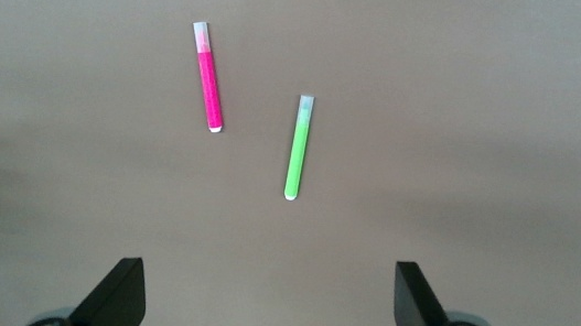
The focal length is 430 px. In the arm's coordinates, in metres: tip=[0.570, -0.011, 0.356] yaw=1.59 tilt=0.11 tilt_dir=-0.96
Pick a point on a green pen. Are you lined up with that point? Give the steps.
Green pen: at (305, 100)
Going straight down, the gripper lands at: (317, 113)
Error right in the image ≈ -0.013 m
Error up in the image ≈ 0.016 m
Image right, in the arm's axes = (cos(yaw), sin(yaw)) = (cos(1.59), sin(1.59)) = (-0.019, 1.000)
Image up, in the arm's axes = (-sin(yaw), cos(yaw)) = (-1.000, -0.019)
Move = error right · image right + error up · image up = -0.013 · (-0.019, 1.000) + 0.016 · (-1.000, -0.019) = (-0.016, -0.013) m
Target = tip + move = (0.570, -0.011) + (-0.016, -0.013) = (0.554, -0.024) m
Length of the move = √((-0.016)² + (-0.013)²) = 0.021 m
Lined up (within 0.02 m)? 0.021 ≥ 0.02, so no
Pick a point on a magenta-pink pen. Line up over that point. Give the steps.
Magenta-pink pen: at (210, 91)
Going straight down, the gripper lands at: (317, 113)
Error right in the image ≈ -0.127 m
Error up in the image ≈ 0.028 m
Image right, in the arm's axes = (cos(yaw), sin(yaw)) = (cos(1.59), sin(1.59)) = (-0.019, 1.000)
Image up, in the arm's axes = (-sin(yaw), cos(yaw)) = (-1.000, -0.019)
Move = error right · image right + error up · image up = -0.127 · (-0.019, 1.000) + 0.028 · (-1.000, -0.019) = (-0.026, -0.128) m
Target = tip + move = (0.570, -0.011) + (-0.026, -0.128) = (0.544, -0.139) m
Length of the move = √((-0.026)² + (-0.128)²) = 0.131 m
Lined up before the move (within 0.02 m)? 0.131 ≥ 0.02, so no
